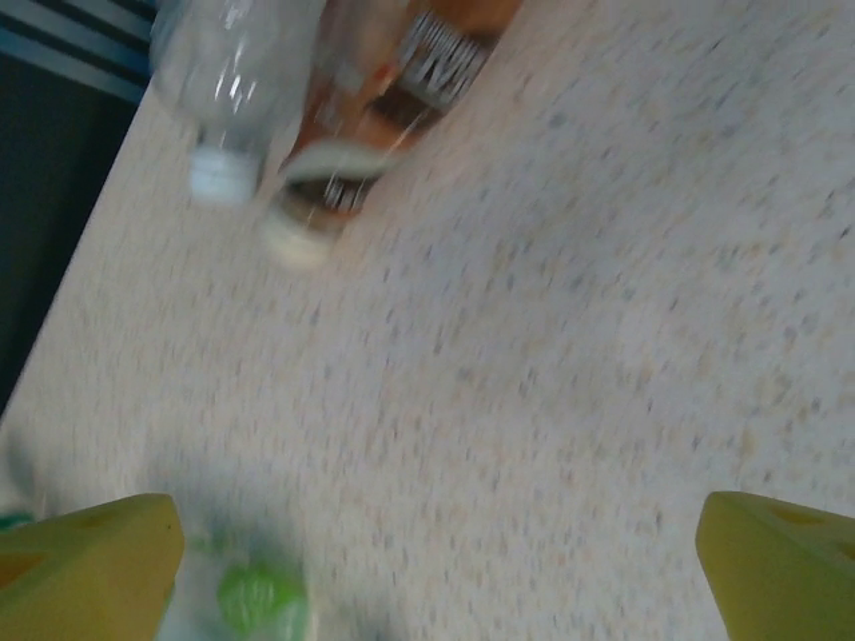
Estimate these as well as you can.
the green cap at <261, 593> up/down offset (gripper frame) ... 0.161 m down
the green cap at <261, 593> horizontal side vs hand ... left
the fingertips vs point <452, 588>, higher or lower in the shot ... higher
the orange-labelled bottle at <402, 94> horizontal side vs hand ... left
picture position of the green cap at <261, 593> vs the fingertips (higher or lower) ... lower
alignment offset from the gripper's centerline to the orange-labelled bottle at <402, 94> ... 0.011 m left, 0.065 m up
